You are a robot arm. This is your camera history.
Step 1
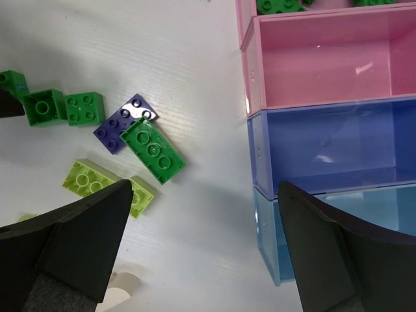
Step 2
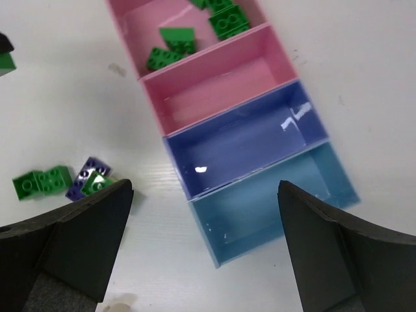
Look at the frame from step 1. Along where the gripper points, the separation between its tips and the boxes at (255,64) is twelve centimetres.
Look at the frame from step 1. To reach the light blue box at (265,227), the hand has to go right.
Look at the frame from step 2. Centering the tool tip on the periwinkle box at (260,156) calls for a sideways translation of seven centimetres right.
